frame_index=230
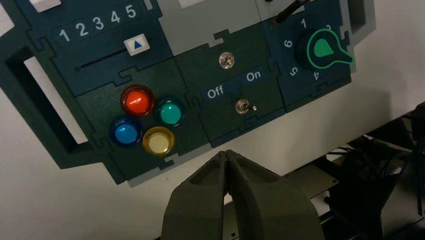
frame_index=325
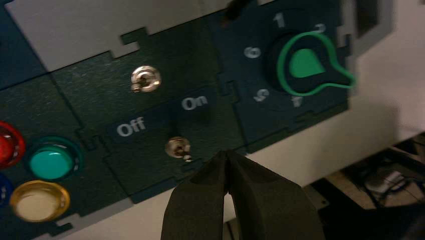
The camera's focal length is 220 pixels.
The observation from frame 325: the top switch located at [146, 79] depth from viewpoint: 14 cm
